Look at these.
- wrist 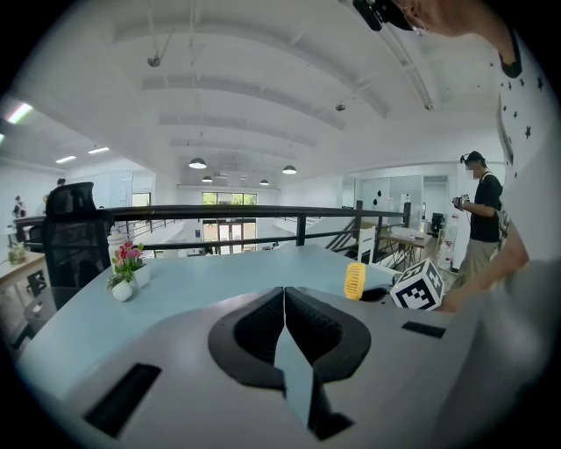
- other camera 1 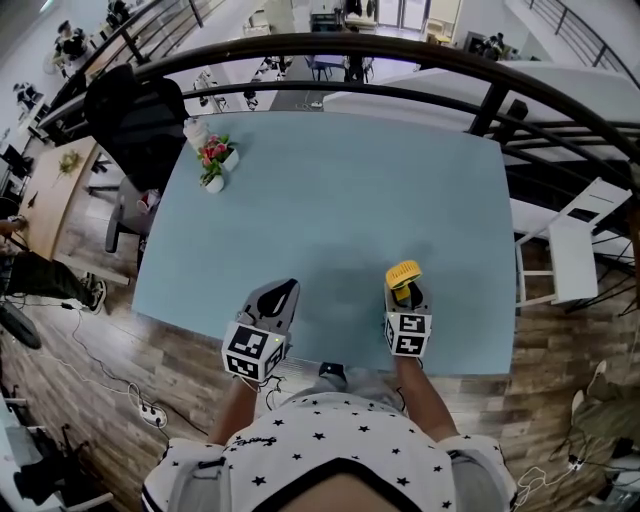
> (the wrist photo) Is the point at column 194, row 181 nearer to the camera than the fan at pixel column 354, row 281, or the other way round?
The fan at pixel column 354, row 281.
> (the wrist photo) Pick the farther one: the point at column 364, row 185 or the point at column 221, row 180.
The point at column 221, row 180.
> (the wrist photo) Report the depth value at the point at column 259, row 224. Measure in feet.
22.9 feet.
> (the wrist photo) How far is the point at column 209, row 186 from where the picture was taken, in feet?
18.2 feet.
